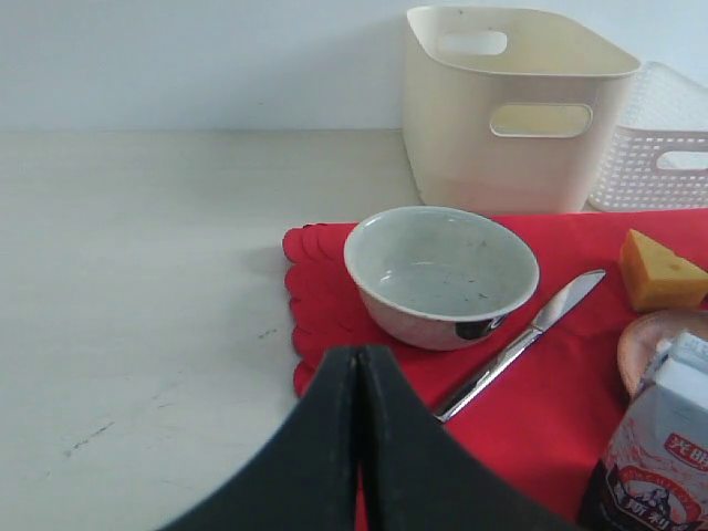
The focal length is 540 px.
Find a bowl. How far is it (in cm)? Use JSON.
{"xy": [441, 271], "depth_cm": 40.5}
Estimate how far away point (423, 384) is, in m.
0.33
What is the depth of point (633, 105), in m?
0.64
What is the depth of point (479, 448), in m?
0.29
